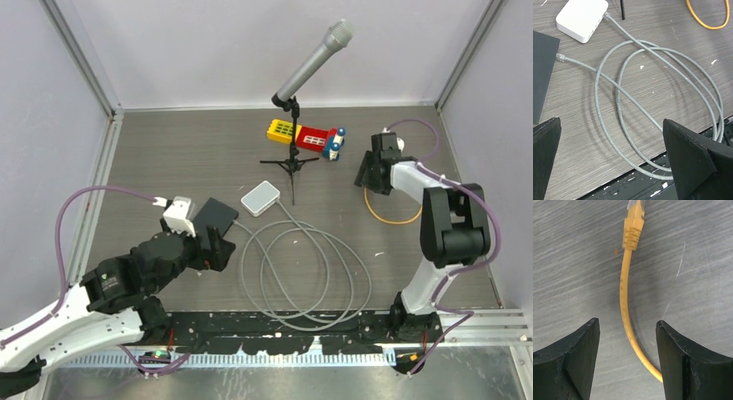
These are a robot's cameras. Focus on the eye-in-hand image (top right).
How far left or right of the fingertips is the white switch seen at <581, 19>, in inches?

2.4 left

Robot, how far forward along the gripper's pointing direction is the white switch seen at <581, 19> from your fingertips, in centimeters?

26.3

